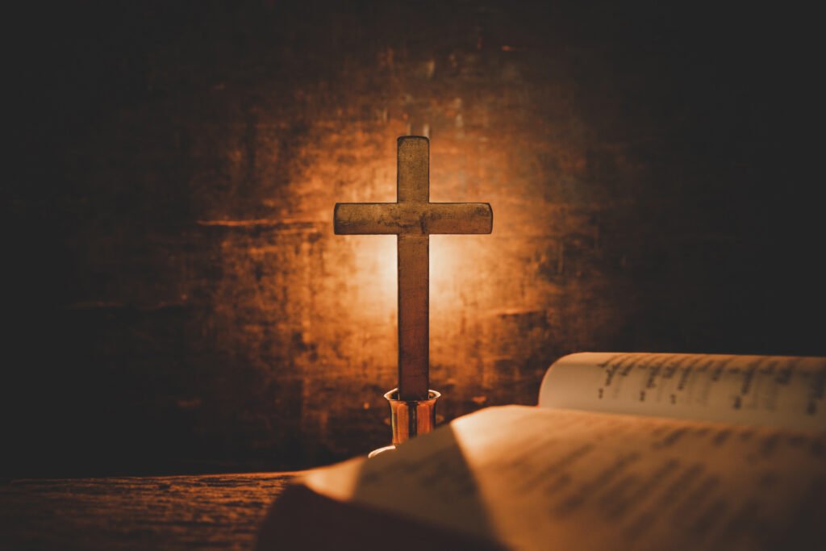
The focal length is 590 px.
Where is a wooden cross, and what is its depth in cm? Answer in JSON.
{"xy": [413, 249], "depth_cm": 32.5}
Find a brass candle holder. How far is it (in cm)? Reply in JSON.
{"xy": [409, 418], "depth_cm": 30.2}
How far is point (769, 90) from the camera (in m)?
0.375
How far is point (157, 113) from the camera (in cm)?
37.3
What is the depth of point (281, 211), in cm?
37.6
